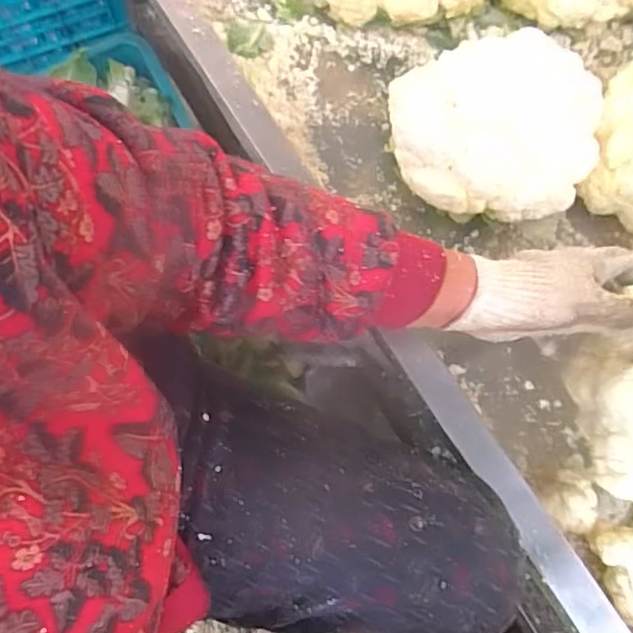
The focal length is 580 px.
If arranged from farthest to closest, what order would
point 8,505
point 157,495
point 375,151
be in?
point 375,151, point 157,495, point 8,505

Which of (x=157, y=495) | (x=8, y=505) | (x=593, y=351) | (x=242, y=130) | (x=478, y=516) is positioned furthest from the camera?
(x=242, y=130)

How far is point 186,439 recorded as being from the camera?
415 mm

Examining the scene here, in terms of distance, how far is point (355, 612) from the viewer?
402mm

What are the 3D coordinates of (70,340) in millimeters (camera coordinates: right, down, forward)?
(-82, 8, 182)

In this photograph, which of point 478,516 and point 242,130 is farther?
point 242,130

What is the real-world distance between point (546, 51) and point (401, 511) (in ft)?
1.26

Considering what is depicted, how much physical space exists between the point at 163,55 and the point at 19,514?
0.83m

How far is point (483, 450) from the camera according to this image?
0.47 meters

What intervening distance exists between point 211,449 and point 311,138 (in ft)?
1.16

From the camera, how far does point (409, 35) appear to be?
673 millimetres

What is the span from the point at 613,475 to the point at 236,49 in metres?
0.53

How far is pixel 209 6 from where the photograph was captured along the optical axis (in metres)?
0.66

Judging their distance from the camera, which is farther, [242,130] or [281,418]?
[242,130]

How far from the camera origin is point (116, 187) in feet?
0.83

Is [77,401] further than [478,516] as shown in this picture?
No

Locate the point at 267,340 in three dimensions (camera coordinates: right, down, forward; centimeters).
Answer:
(-7.4, 3.4, 80.7)

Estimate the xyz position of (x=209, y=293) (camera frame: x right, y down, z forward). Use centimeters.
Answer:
(-6.9, -1.4, 35.8)

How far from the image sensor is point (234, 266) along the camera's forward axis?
0.35 meters

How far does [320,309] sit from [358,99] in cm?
33.9

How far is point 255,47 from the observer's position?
615mm

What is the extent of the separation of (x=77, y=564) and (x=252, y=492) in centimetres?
20.2

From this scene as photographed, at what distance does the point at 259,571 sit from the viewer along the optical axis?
40.5 centimetres
